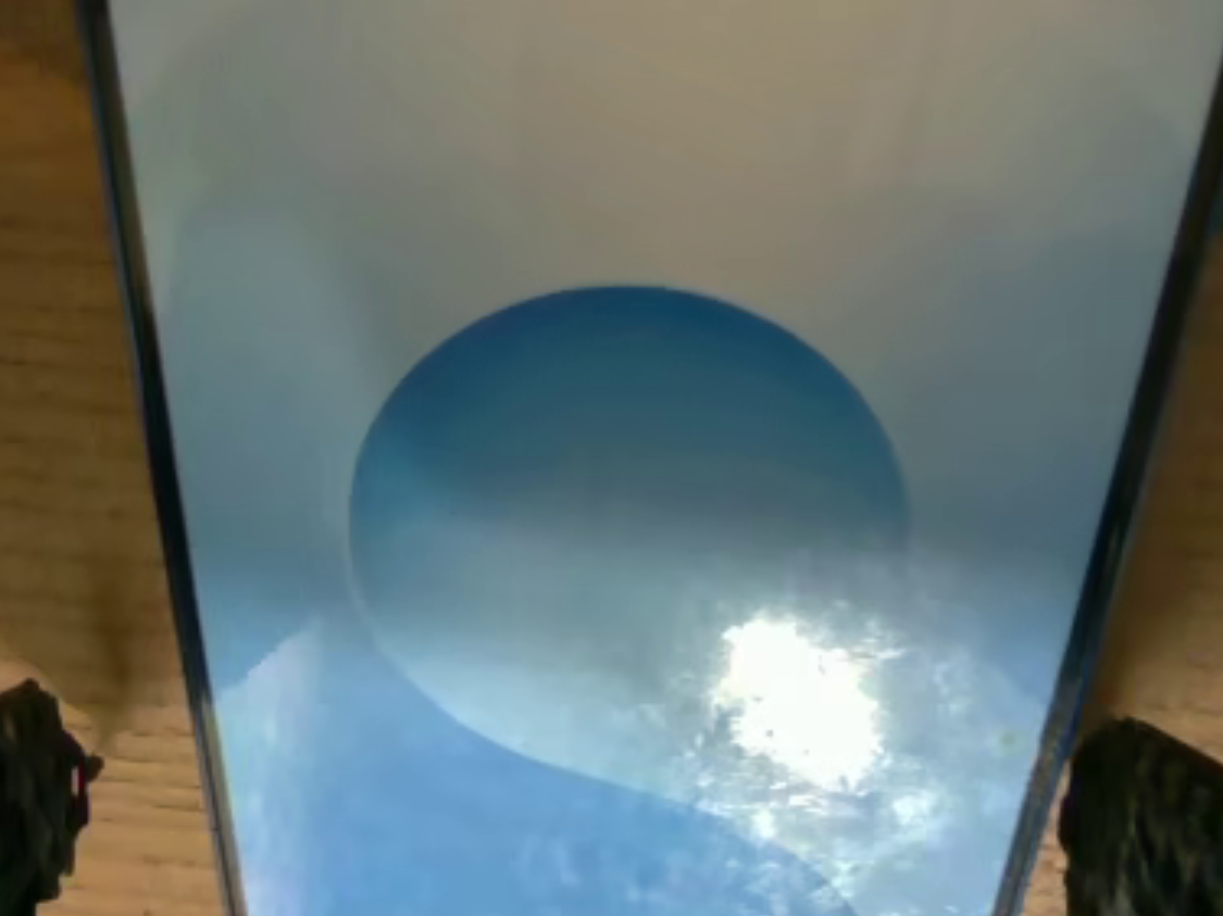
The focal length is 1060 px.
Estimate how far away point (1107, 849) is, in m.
0.09
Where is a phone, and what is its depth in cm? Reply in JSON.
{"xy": [666, 161], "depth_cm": 7.1}
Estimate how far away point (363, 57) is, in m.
0.07
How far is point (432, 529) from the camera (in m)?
0.08
